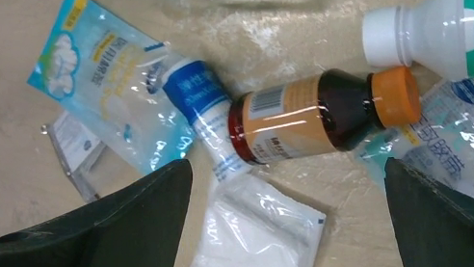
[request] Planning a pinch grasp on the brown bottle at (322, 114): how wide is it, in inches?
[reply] 1.5
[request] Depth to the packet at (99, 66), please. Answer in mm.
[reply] 292
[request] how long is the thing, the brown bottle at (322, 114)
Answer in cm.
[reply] 10.2
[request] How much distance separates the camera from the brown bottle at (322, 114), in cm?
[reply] 18.5
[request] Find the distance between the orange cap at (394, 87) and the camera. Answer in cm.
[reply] 17.6
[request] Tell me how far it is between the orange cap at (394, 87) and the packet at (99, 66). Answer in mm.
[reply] 230
